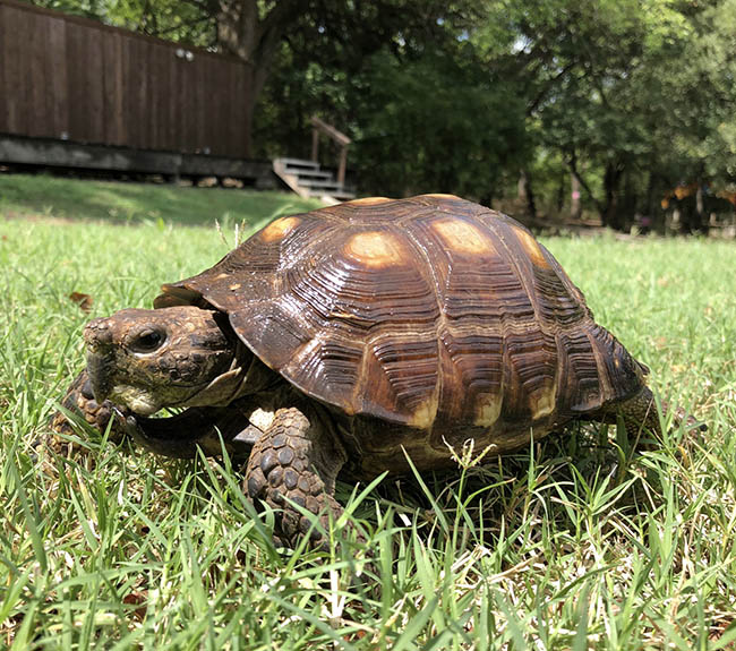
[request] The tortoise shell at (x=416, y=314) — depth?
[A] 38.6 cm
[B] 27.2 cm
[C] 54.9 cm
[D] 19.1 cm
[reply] [A] 38.6 cm
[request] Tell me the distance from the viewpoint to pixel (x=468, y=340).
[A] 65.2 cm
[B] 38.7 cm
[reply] [B] 38.7 cm
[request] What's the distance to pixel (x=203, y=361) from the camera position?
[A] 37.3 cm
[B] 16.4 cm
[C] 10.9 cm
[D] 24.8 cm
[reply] [A] 37.3 cm
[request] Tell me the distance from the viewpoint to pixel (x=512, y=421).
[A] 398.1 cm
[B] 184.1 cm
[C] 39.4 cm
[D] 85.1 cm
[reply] [C] 39.4 cm
